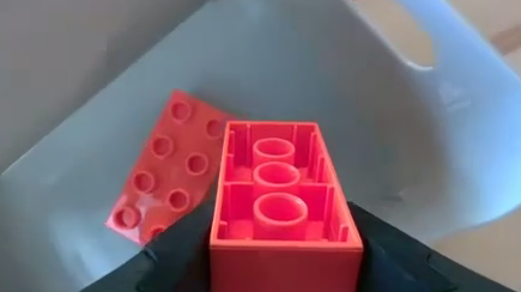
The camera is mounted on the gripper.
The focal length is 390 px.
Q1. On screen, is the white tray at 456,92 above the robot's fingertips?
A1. yes

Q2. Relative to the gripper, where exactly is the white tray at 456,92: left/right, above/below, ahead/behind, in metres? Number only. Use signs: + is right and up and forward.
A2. +0.054, +0.033, +0.019

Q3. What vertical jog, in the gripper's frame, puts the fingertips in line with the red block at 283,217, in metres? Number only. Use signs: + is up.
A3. +0.008

